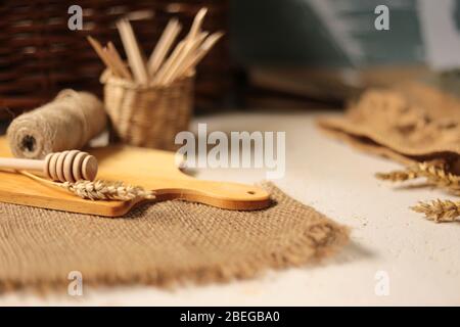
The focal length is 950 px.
1. Between the wheat ear at (x=98, y=189) and the wicker basket at (x=148, y=110), which is at greater depth?
(1) the wheat ear (2) the wicker basket
(2) the wicker basket
2. Find which of the spot at (x=256, y=247) and the spot at (x=124, y=168) lies farther from the camera.
(1) the spot at (x=256, y=247) (2) the spot at (x=124, y=168)
(2) the spot at (x=124, y=168)
3. Identify the one closer to the camera: the jute twine spool or the spot at (x=315, y=80).
(1) the spot at (x=315, y=80) (2) the jute twine spool
(2) the jute twine spool
4. Taking depth into account, what's the distance between the wicker basket at (x=148, y=110) and the wheat ear at (x=98, y=189)?
(1) 18 cm (2) 9 cm
(1) 18 cm
5. The jute twine spool at (x=57, y=125) is how far from the spot at (x=315, y=80)?
(1) 75 cm (2) 116 cm (3) 48 cm (4) 31 cm
(3) 48 cm
6. How far into the scene is the spot at (x=228, y=169), counting from the camera?
(1) 167 cm (2) 102 cm
(2) 102 cm
7. Give an estimate of the distance between the spot at (x=256, y=247) and the spot at (x=228, y=169).
(1) 33 cm (2) 49 cm (3) 22 cm
(3) 22 cm
